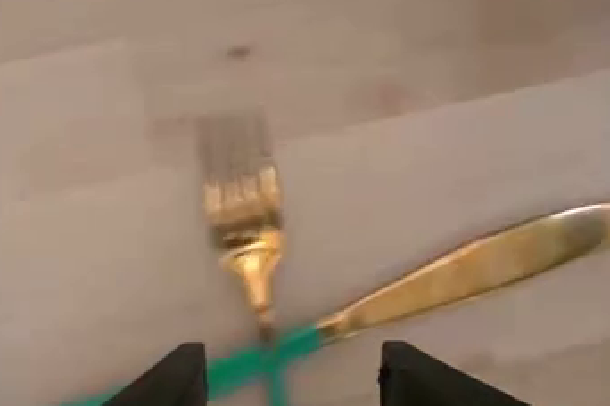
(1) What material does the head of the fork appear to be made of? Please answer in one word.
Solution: Metal
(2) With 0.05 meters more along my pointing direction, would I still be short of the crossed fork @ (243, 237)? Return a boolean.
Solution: true
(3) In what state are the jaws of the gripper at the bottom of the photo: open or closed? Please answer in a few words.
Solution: The jaws are open.
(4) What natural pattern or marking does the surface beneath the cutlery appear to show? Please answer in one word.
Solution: Woodgrain
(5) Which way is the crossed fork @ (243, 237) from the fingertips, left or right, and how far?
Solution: 0.008 meters to the left
